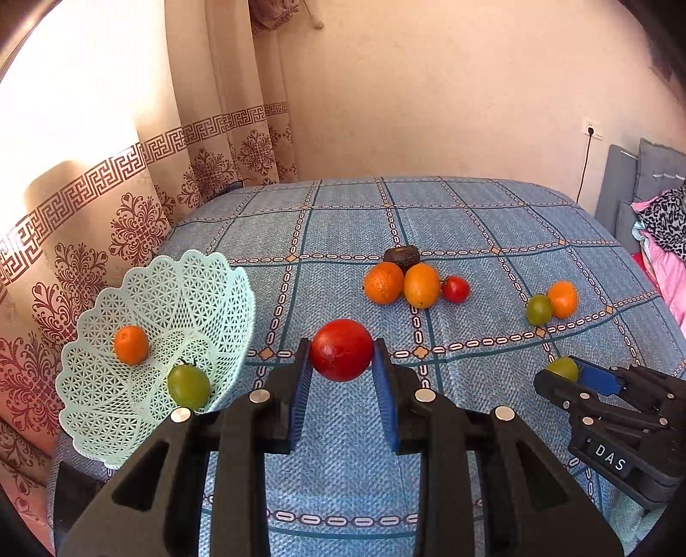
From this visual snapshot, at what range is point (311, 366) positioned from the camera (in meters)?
0.114

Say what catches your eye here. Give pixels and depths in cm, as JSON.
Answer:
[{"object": "mint lattice basket", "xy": [201, 266], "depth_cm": 23.3}, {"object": "big red tomato", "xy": [341, 355], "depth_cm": 10.7}, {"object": "wall", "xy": [500, 107], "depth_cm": 78.5}, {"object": "dark avocado", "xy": [402, 256], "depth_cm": 25.7}, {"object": "small red tomato", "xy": [455, 289], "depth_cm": 22.5}, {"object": "green tomato", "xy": [188, 385], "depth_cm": 15.3}]

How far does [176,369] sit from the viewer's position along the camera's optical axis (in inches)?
6.19

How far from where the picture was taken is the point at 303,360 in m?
0.100

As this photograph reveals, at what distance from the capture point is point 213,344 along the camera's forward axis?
0.698 feet

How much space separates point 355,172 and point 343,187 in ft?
2.223

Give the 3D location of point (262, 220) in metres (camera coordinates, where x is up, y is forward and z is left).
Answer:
(0.091, 0.374, 0.116)

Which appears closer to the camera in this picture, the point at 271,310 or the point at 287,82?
the point at 271,310

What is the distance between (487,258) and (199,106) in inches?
24.54

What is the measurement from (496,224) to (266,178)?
2.124 feet

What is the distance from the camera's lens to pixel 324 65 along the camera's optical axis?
30.59 inches

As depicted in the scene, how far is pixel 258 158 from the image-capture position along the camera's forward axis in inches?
27.23

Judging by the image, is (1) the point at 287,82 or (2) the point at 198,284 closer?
(2) the point at 198,284

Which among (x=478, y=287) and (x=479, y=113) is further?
(x=479, y=113)

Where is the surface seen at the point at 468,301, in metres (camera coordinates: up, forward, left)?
(-0.020, 0.234, -0.124)

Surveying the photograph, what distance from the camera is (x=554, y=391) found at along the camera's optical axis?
116mm

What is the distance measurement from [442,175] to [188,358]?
114.5cm

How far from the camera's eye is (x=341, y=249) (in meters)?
0.308
